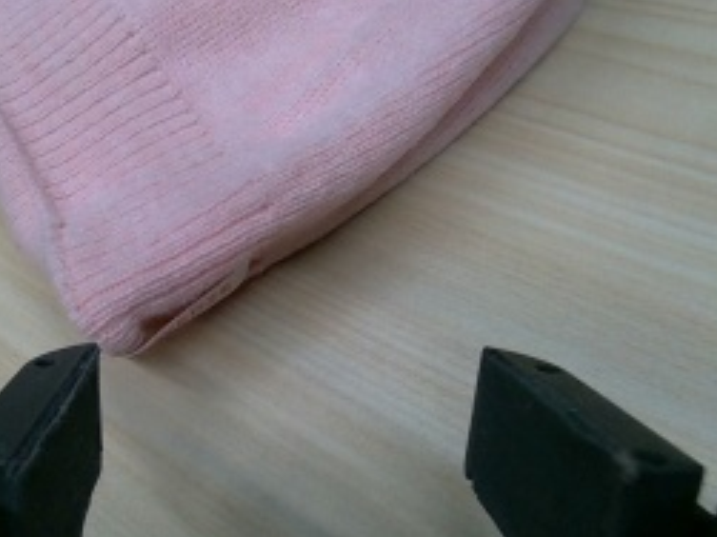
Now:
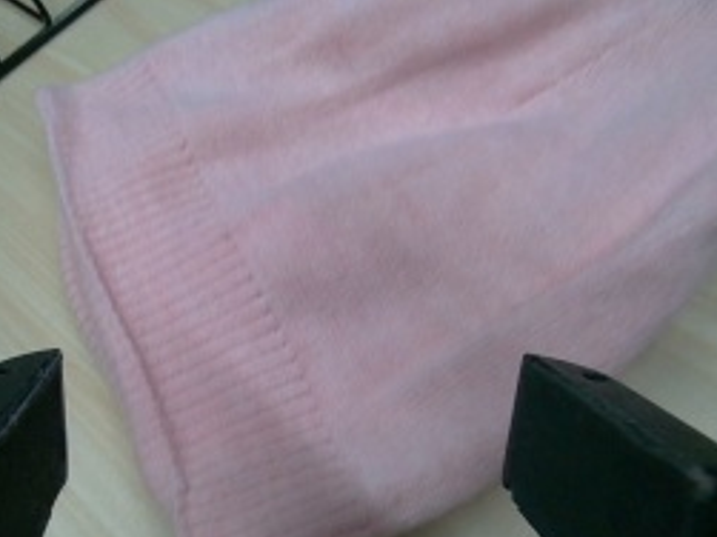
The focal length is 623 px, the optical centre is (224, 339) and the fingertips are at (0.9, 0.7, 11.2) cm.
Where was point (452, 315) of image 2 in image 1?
[346, 17]
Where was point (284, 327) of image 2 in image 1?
[163, 64]
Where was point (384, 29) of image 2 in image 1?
out of view
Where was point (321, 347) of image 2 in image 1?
[208, 80]
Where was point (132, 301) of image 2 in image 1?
out of view
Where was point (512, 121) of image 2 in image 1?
out of view
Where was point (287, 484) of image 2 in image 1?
[176, 196]
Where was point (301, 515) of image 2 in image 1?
[192, 214]
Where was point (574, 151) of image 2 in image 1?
out of view
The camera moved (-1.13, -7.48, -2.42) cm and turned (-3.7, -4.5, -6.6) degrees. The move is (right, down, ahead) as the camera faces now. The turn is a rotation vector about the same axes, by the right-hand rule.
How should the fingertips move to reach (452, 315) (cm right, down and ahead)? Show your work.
Same point in image 1: (346, 17)
Lens distortion: small
Corrected for the turn = (346, 17) rotated by (3.7, 4.5, 6.6) degrees = (444, -23)
Parallax in y = -23 - 315 = -338 px
Pixels from centre = -23 - 339 = -362 px
Depth = (focal length * move down - pixels from centre * move ahead) / parallax = (623 * (-7.48) - (-362) * (-2.42)) / (-338) = (-4660.04 - 876.04) / (-338) = -5536.08 / (-338) = 16.4 cm
Right of the camera = (x - centre x) * depth / focal length = (452 - 224) * 16.4 / 623 = 6.0 cm
Down from the camera = (y - centre y) * depth / focal length = (315 - 339) * 16.4 / 623 = -0.6 cm
Offset = (right, down, depth) - fingertips = (6.0, -0.6, 16.4) - (0.9, 0.7, 11.2) = (5.1, -1.3, 5.2) cm
Is that point where the fingertips would close? no
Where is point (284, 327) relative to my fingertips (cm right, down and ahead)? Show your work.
Same point in image 1: (163, 64)
Lens distortion: small
Corrected for the turn = (163, 64) rotated by (3.7, 4.5, 6.6) degrees = (246, 13)
Parallax in y = 13 - 327 = -314 px
Pixels from centre = 13 - 339 = -326 px
Depth = (focal length * move down - pixels from centre * move ahead) / parallax = (623 * (-7.48) - (-326) * (-2.42)) / (-314) = (-4660.04 - 788.92) / (-314) = -5448.96 / (-314) = 17.4 cm
Right of the camera = (x - centre x) * depth / focal length = (284 - 224) * 17.4 / 623 = 1.7 cm
Down from the camera = (y - centre y) * depth / focal length = (327 - 339) * 17.4 / 623 = -0.3 cm
Offset = (right, down, depth) - fingertips = (1.7, -0.3, 17.4) - (0.9, 0.7, 11.2) = (0.8, -1.0, 6.2) cm
Is that point where the fingertips would close? no
